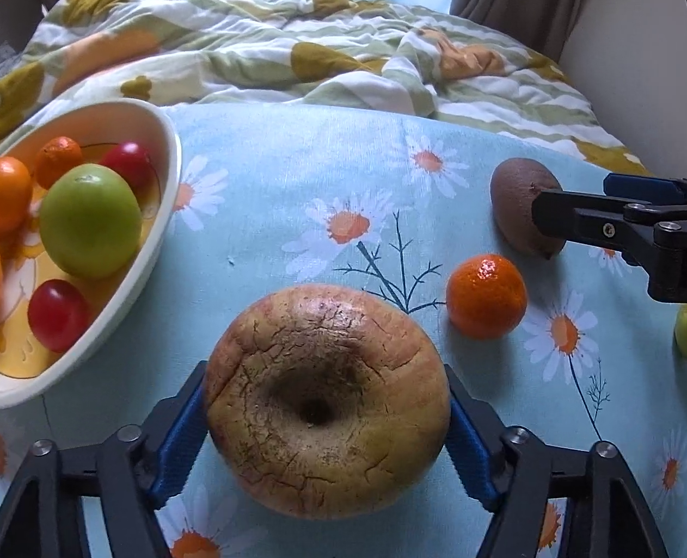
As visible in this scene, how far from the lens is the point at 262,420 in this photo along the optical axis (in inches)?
2.94

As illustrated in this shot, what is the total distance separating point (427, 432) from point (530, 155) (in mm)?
236

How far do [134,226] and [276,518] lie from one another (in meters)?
0.137

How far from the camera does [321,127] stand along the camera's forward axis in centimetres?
20.7

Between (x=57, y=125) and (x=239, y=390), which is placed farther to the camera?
(x=57, y=125)

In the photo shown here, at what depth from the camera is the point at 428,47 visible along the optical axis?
1.807 ft

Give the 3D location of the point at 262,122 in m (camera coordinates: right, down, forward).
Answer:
(-0.054, -0.106, 0.205)

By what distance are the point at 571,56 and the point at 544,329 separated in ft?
4.254

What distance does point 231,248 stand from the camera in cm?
15.9

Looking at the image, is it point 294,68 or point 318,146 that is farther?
point 294,68

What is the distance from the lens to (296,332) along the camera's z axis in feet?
0.260

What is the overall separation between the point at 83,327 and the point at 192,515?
0.093 meters

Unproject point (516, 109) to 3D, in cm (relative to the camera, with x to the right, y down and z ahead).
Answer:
(38.1, -36.6, 59.1)

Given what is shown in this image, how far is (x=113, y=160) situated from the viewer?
141 millimetres

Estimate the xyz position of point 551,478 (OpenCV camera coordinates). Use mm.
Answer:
(48, 45, 56)

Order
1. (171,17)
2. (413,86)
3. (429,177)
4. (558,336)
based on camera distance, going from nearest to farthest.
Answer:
(558,336), (429,177), (413,86), (171,17)

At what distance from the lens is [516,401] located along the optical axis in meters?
0.137

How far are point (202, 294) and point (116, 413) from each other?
71mm

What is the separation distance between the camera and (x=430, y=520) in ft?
0.360

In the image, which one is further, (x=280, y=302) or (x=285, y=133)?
(x=285, y=133)

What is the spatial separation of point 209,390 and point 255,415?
17 millimetres

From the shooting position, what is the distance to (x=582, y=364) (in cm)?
14.7

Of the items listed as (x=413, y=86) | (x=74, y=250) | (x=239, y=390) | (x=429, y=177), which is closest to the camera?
(x=239, y=390)
